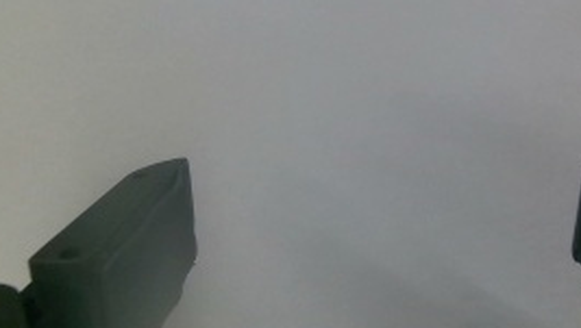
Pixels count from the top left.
Q: Report the depth value at point column 566, row 289. Tell me briefly.
A: About 125 mm from the camera.
Q: closer to camera: point column 351, row 48 or point column 486, row 155? Answer in a sentence.
A: It's point column 486, row 155.
Q: How far away from the viewer does point column 40, row 137 sit? Tell me briefly.
A: Roughly 211 mm.
Q: Estimate depth: point column 455, row 1. Tell me briefly.
A: Roughly 212 mm.
Q: Depth estimate for point column 205, row 29, please. Answer in a sentence.
A: It's roughly 237 mm from the lens.
Q: Does the gap between the lens and point column 266, row 29 exceed 400 mm? Reply YES or NO.
A: NO
